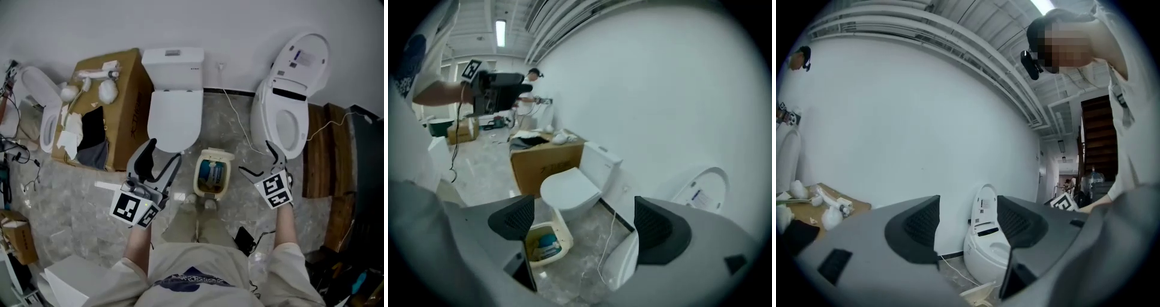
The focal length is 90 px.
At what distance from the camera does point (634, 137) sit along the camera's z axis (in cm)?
66.0

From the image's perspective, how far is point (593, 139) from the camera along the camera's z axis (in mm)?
1014

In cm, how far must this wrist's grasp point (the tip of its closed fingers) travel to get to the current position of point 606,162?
59.8

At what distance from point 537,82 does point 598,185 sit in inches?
145.19

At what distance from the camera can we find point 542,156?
0.749 meters

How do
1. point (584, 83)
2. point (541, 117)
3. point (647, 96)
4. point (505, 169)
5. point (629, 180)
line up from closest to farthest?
point (647, 96) → point (629, 180) → point (584, 83) → point (505, 169) → point (541, 117)

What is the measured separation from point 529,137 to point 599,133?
718 mm

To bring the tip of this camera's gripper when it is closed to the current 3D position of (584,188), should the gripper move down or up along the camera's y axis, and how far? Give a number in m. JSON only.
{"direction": "down", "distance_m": 0.237}

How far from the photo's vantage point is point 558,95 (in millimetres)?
1513

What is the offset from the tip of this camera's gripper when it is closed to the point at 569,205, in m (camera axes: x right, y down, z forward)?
(-0.073, 0.304, 0.457)

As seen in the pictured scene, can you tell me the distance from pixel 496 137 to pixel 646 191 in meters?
3.252

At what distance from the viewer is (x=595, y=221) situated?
2.776ft

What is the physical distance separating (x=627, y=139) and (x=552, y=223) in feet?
2.687

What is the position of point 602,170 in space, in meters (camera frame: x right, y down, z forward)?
(0.176, 0.147, 0.709)

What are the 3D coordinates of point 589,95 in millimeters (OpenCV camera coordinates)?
(108, -672, 952)

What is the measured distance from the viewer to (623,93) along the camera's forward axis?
65.6cm

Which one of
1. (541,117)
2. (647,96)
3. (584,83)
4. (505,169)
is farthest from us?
(541,117)

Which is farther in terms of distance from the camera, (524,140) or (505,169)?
(505,169)

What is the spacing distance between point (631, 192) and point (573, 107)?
4.169 ft

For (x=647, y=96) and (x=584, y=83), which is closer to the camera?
(x=647, y=96)

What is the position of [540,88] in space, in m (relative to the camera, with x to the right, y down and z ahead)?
(-1.263, -2.016, 2.331)

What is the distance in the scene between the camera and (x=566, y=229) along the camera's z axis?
0.878ft

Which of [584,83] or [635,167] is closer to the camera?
[635,167]

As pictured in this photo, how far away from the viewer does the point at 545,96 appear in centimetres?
201.3

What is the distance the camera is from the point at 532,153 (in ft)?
2.206

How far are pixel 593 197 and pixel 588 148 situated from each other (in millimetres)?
415

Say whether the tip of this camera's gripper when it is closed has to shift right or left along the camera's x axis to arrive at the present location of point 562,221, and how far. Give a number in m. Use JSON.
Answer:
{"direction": "left", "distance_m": 0.060}
